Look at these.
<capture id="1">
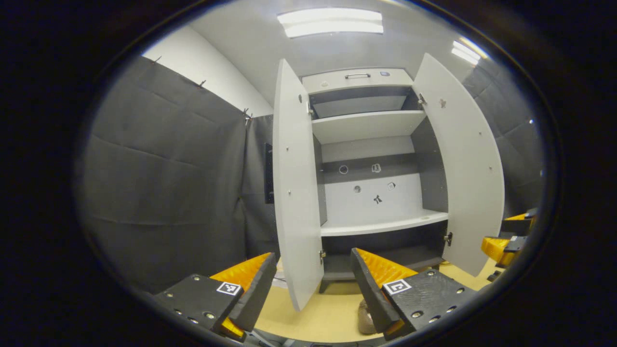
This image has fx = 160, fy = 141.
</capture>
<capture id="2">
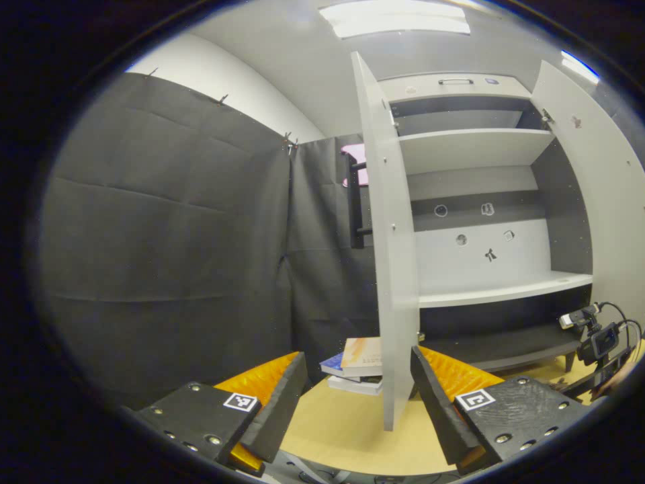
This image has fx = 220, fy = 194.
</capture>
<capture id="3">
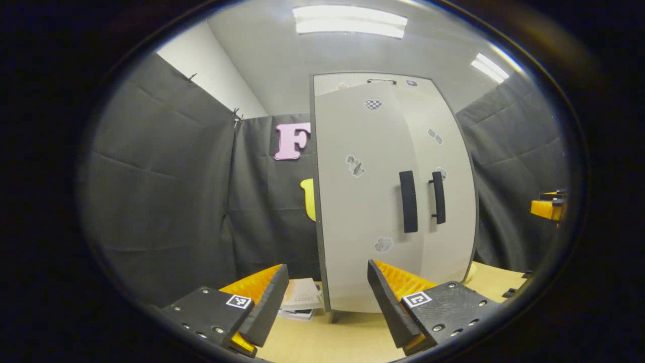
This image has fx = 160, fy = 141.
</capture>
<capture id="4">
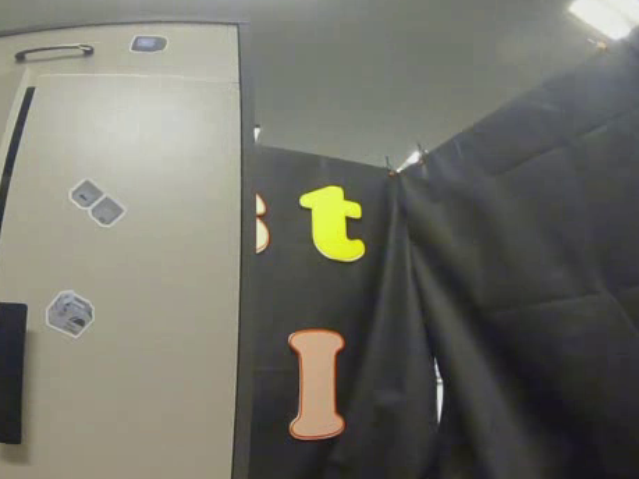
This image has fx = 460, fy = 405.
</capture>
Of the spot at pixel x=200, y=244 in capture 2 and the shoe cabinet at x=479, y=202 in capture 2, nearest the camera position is the shoe cabinet at x=479, y=202 in capture 2.
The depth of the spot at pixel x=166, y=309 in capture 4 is 40.8 cm.
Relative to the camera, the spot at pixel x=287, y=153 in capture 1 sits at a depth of 34.5 cm.
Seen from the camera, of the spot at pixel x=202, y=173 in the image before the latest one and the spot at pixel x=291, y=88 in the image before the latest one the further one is the spot at pixel x=291, y=88 in the image before the latest one.
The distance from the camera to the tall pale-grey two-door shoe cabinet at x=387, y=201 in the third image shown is 42.8 cm.
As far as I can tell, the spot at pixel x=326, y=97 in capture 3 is 51.7 cm from the camera.
